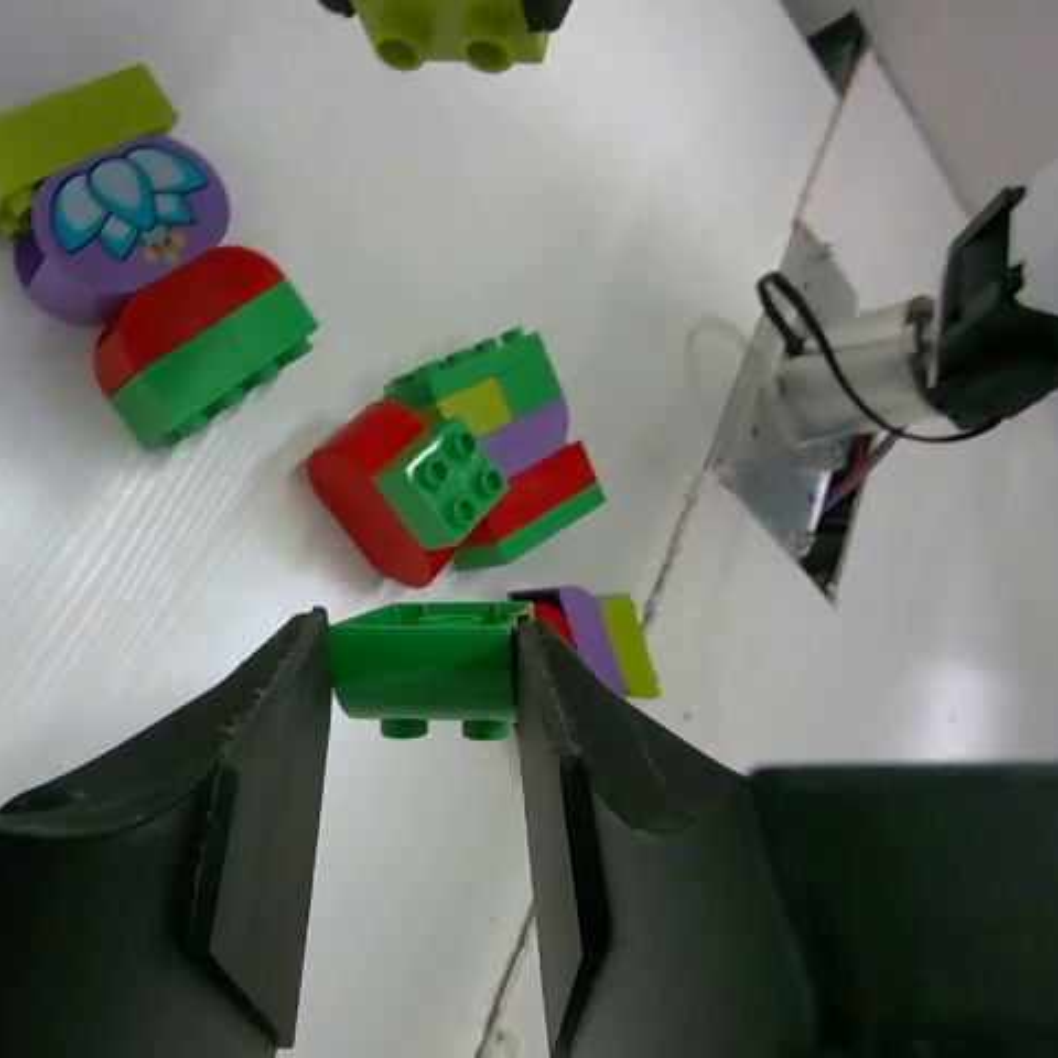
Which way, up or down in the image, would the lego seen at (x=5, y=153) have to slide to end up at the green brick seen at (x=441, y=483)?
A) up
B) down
B
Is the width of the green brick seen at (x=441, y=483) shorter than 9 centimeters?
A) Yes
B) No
A
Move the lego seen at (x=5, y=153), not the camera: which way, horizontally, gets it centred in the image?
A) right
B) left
A
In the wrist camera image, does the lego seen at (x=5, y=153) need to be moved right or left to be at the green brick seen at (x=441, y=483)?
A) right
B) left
A
